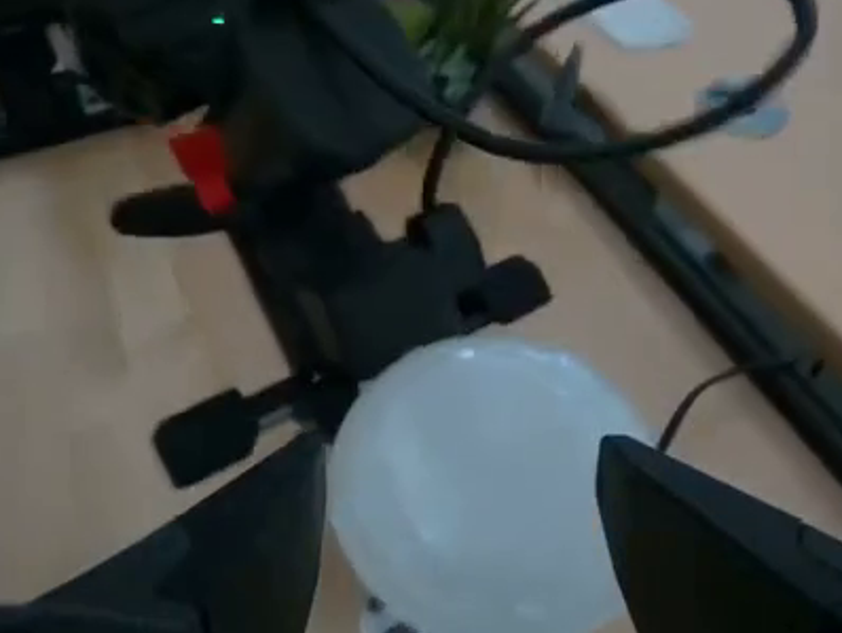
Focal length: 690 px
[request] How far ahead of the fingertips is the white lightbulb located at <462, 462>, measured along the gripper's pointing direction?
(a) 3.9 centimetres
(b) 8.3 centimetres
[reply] b
